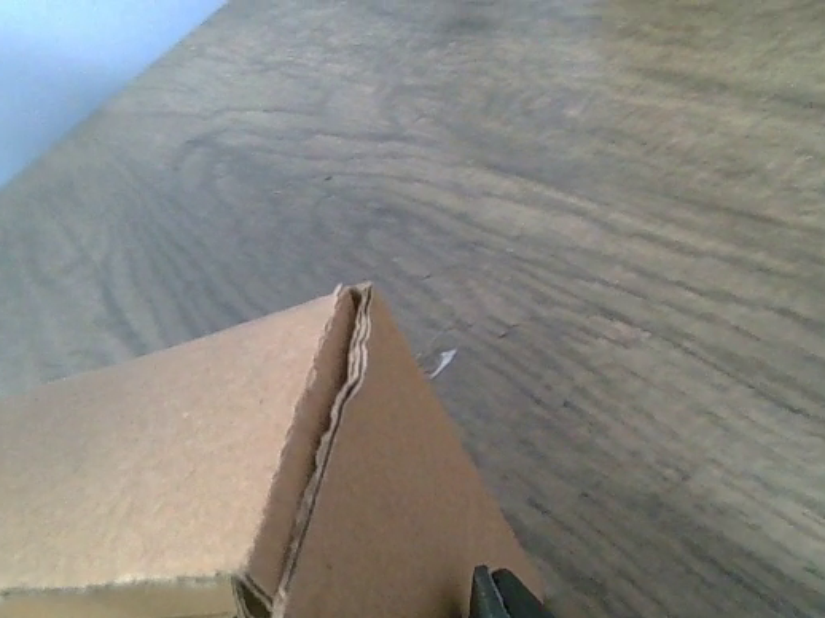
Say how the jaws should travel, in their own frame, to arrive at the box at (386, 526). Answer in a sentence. In the tool frame, the box at (386, 526) is offset from the fingertips by 0.1 centimetres to the left, 2.0 centimetres up and 0.6 centimetres back.
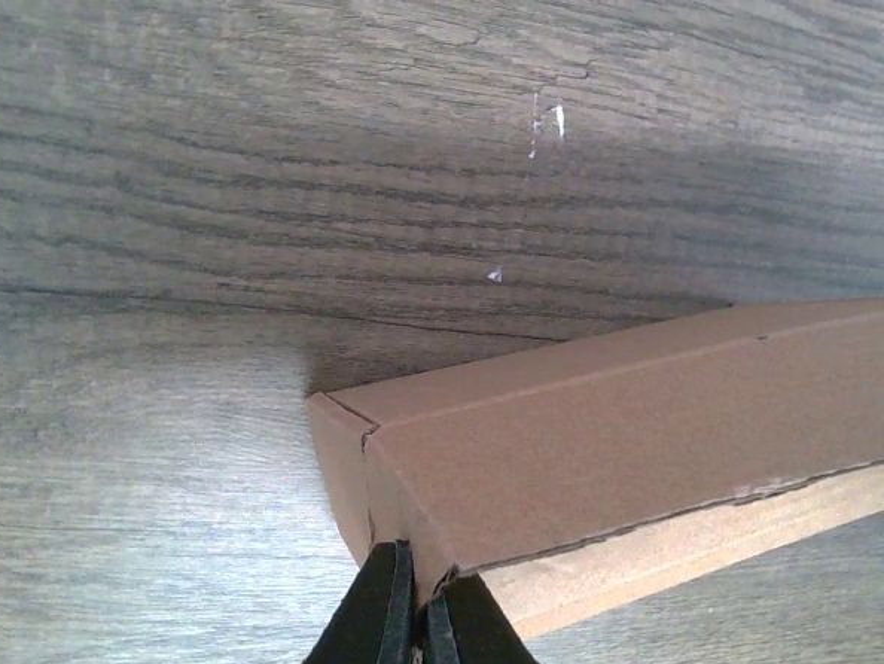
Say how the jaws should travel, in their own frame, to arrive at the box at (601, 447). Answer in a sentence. In the tool frame, the box at (601, 447) is offset from the fingertips by 3.3 centimetres to the right, 1.4 centimetres up and 1.6 centimetres forward.
